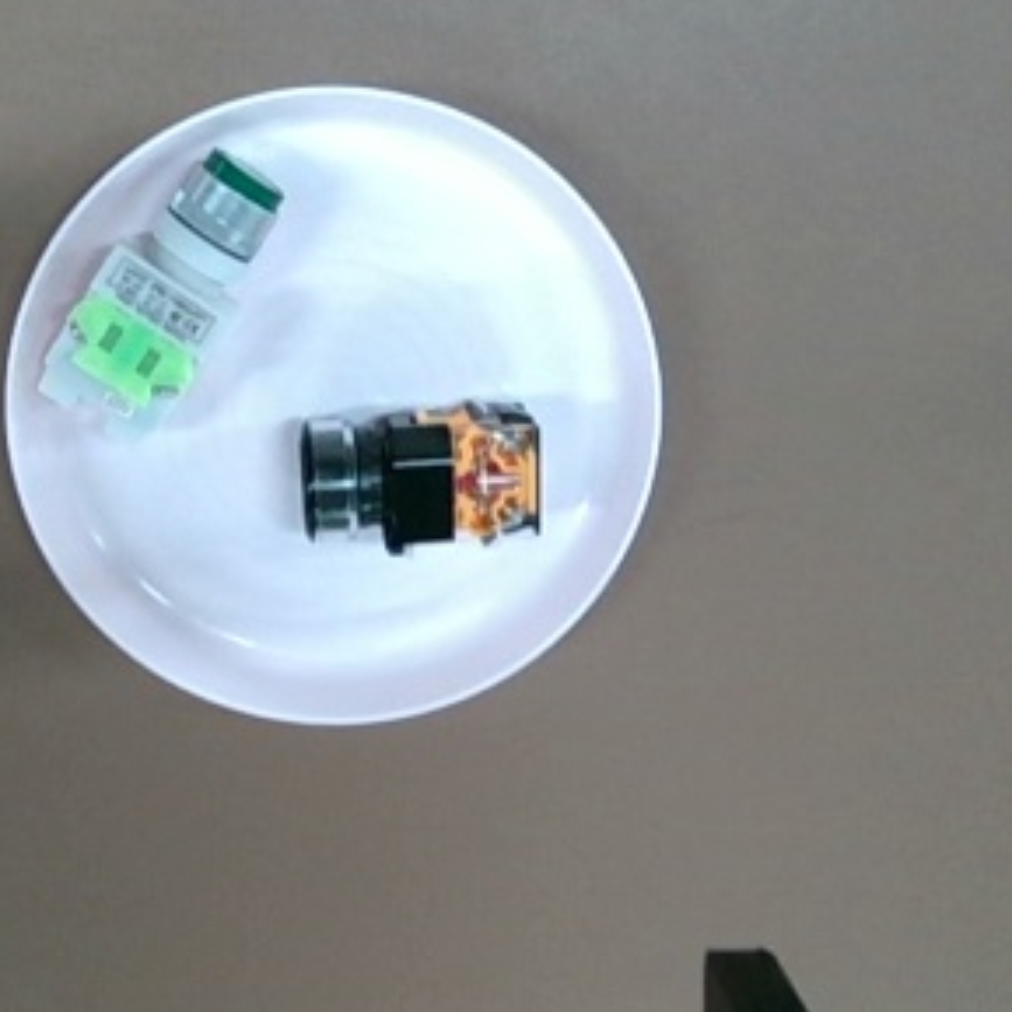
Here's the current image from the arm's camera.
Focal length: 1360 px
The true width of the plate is 7.3 inches.
